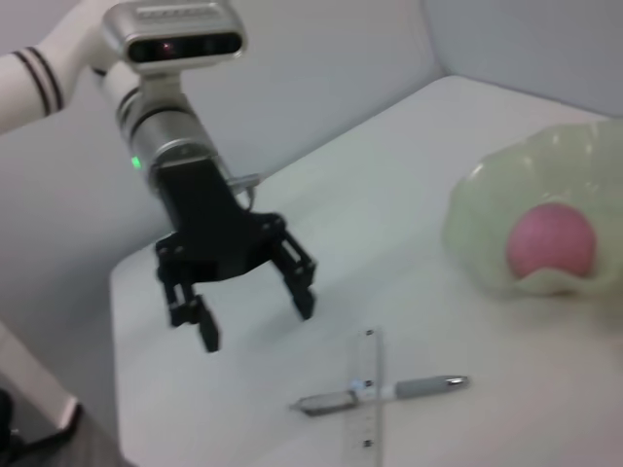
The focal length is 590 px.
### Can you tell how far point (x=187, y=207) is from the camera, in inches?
17.1 in, roughly.

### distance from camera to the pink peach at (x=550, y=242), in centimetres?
Maybe 44.4 cm.

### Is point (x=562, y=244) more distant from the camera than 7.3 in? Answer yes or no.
yes

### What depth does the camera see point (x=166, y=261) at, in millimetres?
Somewhere near 412 mm.

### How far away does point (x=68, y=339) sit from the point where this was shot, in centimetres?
90.6 cm from the camera.

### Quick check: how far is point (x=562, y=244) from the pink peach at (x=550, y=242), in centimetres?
Estimated: 0.8 cm.

